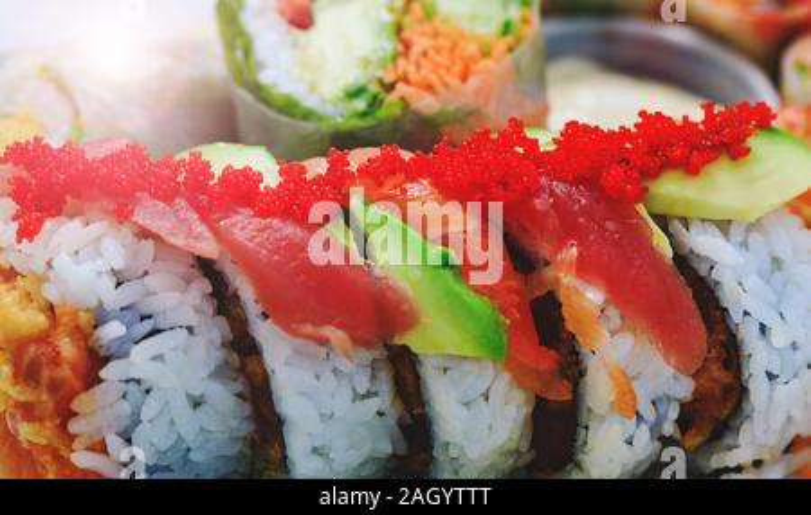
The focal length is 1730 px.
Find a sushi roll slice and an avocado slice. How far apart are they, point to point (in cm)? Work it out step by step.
Sushi roll slice: at (469, 319), depth ≈ 23.8 cm
Avocado slice: at (431, 290), depth ≈ 23.7 cm
Offset in the image plane ≈ 0.7 cm
Depth offset = 23.8 - 23.7 = 0.1 cm
Total distance = √(offset in the image plane² + depth offset²) = √(0.7² + 0.1²) = 0.7 cm
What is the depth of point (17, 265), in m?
0.245
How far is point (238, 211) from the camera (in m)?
0.242
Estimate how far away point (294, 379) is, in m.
0.244
